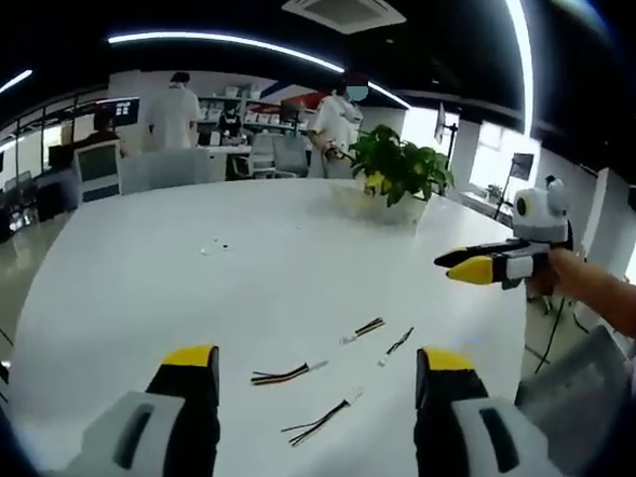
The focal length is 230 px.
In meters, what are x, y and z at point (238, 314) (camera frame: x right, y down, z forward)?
(-0.114, 0.107, 0.296)

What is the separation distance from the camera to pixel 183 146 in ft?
6.285

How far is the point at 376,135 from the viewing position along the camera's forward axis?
722 millimetres

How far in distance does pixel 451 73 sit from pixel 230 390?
514.2 centimetres

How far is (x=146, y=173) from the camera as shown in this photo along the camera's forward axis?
777mm

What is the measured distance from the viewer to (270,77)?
15.546ft

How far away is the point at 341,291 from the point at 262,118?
596.0 centimetres

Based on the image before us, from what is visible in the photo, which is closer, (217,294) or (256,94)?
(217,294)

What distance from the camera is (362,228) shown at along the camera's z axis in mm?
674

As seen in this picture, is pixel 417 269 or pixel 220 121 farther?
pixel 220 121

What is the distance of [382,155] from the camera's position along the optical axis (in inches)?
26.86

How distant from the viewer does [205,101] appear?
13.994ft

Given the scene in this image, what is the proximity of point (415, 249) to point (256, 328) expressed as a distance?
0.483 meters

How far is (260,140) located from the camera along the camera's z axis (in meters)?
2.639

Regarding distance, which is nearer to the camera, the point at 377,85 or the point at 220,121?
the point at 220,121

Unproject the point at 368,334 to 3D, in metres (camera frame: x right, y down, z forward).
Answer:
(0.072, 0.136, 0.299)

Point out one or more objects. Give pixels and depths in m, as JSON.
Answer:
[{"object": "potted plant", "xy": [396, 171], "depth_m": 0.671}, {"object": "white table", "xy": [140, 289], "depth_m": 0.285}]

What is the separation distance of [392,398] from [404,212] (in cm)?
62.3
